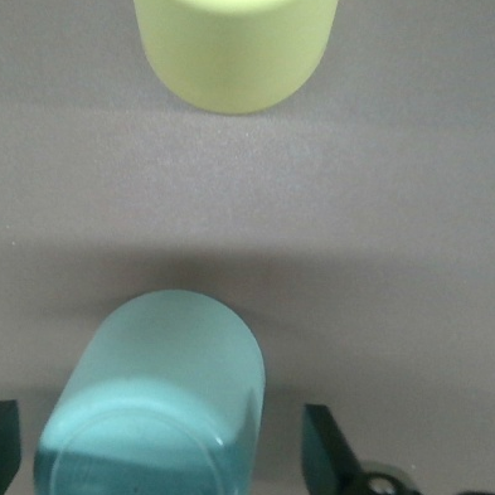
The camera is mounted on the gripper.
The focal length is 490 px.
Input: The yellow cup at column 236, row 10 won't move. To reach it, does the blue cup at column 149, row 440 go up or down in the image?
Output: up
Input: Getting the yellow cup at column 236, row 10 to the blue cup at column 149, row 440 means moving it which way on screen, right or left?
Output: left
